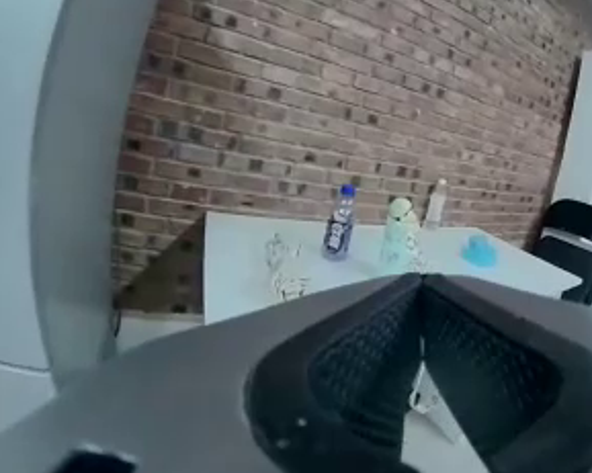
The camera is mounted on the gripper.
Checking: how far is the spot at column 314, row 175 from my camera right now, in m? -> About 1.061 m.
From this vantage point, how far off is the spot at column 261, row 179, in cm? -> 102.5 cm, roughly.
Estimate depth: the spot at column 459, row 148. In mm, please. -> Roughly 1167 mm from the viewpoint.
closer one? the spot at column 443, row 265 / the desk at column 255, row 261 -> That would be the desk at column 255, row 261.
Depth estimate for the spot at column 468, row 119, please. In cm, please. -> I'd estimate 111.4 cm.
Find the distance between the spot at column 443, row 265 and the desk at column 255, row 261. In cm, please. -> ~57.3 cm
